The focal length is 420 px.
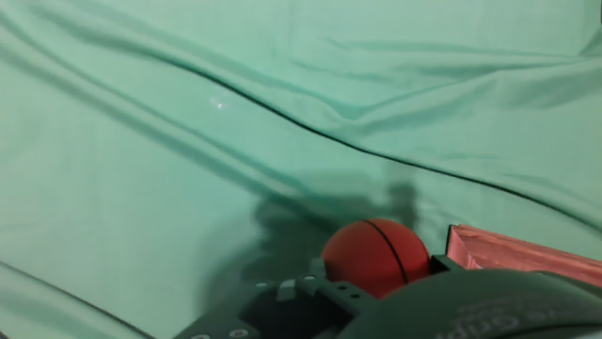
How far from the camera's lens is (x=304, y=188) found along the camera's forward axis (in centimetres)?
36.7

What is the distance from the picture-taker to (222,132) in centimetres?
35.3

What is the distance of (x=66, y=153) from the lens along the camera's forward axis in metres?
0.337

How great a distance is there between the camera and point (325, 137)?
1.204 feet

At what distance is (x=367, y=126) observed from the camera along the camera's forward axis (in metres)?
0.358

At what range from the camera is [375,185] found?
37.7 centimetres

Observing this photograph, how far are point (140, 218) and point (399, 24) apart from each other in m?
0.274

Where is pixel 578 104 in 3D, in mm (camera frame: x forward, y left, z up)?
(402, -256, 63)

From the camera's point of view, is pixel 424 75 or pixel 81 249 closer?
pixel 81 249

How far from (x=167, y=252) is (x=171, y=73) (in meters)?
0.146

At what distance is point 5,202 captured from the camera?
0.333 meters

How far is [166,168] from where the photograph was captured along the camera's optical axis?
34.9cm

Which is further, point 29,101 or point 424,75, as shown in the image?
point 424,75

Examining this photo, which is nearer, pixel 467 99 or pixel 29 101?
pixel 29 101

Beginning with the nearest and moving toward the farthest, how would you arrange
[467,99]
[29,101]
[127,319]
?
[29,101], [127,319], [467,99]

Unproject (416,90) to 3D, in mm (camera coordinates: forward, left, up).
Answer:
(375, -96, 71)

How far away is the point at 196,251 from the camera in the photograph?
0.357m

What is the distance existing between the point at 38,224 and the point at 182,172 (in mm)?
118

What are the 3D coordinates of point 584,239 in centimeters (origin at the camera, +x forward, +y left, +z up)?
(41.7, -27.1, -6.7)

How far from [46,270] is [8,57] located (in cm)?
16.8

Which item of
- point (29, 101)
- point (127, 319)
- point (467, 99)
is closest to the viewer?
point (29, 101)

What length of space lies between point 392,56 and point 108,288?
30.8cm

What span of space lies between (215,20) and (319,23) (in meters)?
0.086
